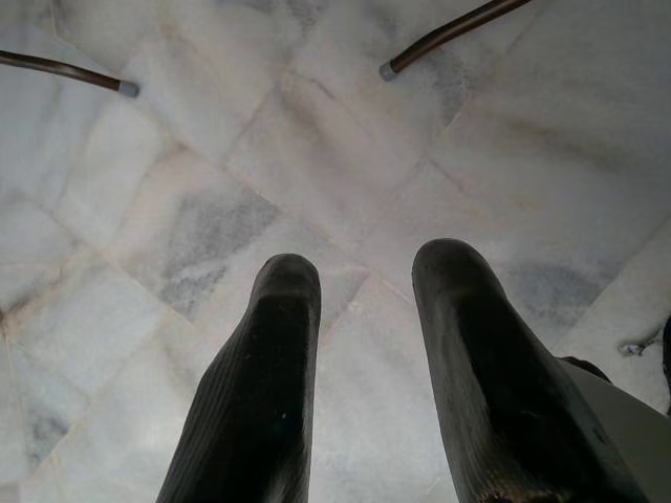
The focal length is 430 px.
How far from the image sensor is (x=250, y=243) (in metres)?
0.69

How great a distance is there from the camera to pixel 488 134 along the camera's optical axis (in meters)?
0.62

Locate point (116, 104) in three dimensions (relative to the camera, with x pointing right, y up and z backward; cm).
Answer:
(-40.3, 26.9, -77.1)

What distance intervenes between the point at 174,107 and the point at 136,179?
143 millimetres

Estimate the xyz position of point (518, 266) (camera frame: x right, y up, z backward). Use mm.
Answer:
(255, -21, -606)

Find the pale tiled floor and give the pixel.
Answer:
(315, 135)

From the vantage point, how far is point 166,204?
0.73 metres

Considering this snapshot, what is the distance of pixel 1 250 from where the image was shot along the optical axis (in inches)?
31.95

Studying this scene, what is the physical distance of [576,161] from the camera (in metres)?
0.60

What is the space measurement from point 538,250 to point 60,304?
0.81m

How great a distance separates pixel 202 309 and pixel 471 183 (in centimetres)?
46.9

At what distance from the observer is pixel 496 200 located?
615 mm

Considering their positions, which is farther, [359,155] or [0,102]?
[0,102]

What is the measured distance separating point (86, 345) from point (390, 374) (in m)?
0.54

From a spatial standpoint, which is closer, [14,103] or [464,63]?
[464,63]

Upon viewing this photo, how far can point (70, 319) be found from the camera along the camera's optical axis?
2.509 ft

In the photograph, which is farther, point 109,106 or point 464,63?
point 109,106

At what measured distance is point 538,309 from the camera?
23.58 inches
